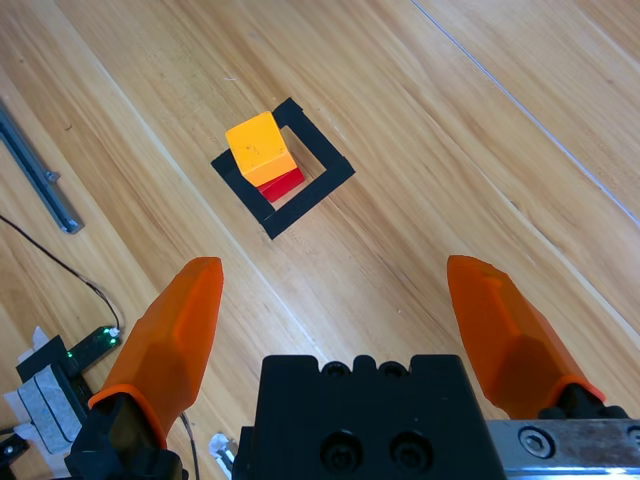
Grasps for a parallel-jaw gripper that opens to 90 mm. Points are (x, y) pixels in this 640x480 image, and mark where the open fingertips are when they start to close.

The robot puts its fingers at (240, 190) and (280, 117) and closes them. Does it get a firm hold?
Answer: Yes

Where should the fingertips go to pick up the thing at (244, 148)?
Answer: [[234, 173], [300, 141]]

